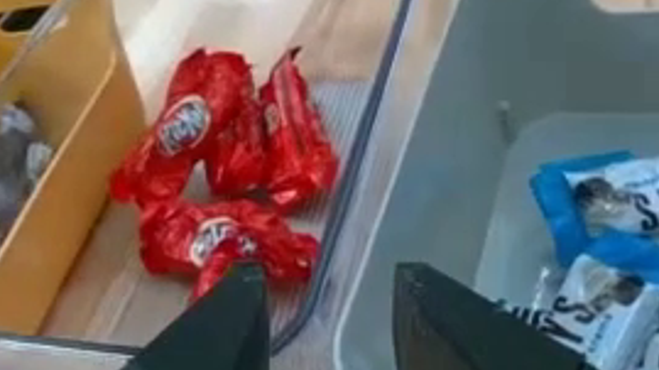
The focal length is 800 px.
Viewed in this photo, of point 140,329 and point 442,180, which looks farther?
point 140,329

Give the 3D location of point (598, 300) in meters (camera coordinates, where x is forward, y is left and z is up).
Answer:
(0.244, -0.079, -0.034)

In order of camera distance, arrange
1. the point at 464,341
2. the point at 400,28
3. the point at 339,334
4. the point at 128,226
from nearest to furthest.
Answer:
the point at 464,341
the point at 339,334
the point at 400,28
the point at 128,226

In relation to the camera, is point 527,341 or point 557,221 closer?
point 527,341

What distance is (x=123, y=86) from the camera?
1.261 feet

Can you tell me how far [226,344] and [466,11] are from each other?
9.04 inches

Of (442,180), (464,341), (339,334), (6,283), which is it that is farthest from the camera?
(6,283)

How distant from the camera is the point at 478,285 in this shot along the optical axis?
292 mm

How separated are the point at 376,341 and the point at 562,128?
156 mm

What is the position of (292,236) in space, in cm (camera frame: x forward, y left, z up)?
(31.4, 1.5, -2.0)

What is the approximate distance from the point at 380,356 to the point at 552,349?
14.1cm

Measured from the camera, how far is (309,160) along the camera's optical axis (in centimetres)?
34.0

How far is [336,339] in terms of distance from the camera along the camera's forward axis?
0.195m

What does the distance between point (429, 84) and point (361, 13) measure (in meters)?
0.195

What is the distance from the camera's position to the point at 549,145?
0.327 metres

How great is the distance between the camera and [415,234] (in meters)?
0.244

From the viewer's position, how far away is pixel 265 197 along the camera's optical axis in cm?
34.8

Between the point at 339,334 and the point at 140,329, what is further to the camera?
the point at 140,329

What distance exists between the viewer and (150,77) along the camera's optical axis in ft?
1.486

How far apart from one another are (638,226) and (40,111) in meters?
0.284

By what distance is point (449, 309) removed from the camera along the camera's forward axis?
0.091 m

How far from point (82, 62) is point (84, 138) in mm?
58

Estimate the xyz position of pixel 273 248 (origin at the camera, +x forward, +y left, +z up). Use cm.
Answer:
(30.7, 2.2, -2.4)
